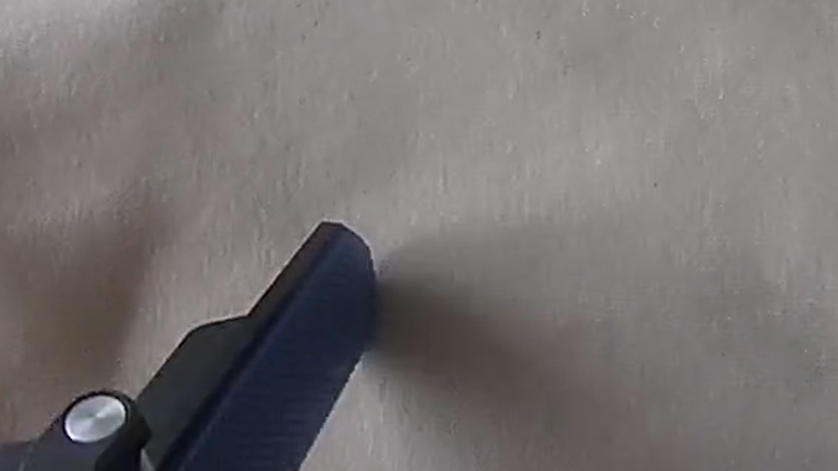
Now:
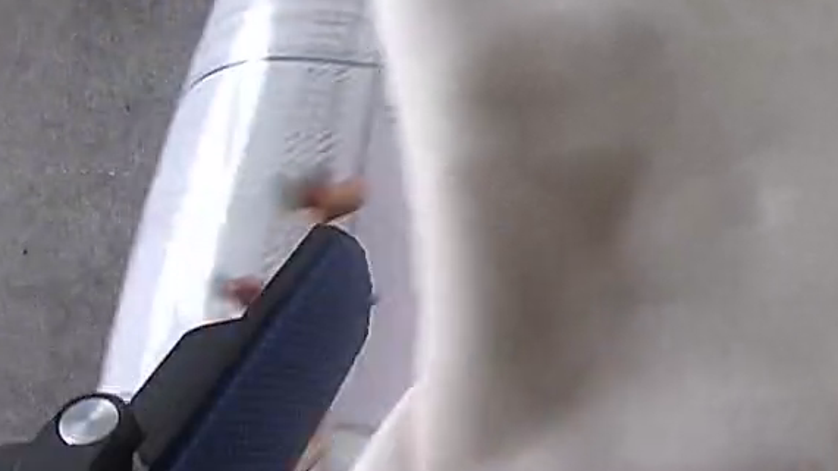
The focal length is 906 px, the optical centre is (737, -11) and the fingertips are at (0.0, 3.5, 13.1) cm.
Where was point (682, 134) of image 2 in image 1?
[232, 165]
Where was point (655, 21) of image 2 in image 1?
out of view
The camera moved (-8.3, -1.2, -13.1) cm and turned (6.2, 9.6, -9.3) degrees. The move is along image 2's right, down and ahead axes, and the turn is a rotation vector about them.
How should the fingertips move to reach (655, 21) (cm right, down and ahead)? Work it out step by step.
Same point in image 1: out of view, so can't triangulate
Depth ≈ 23.9 cm
Right of the camera = (x - centre x) * depth / focal length = (655 - 737) * 23.9 / 906 = -2.2 cm
Down from the camera = (y - centre y) * depth / focal length = (21 - (-11)) * 23.9 / 906 = 0.8 cm
From the fingertips = (right, down, depth) - fingertips = (-2.2, 0.8, 23.9) - (0.0, 3.5, 13.1) = (-2.2, -2.7, 10.8) cm
Would closing now pinch that exact spot? no
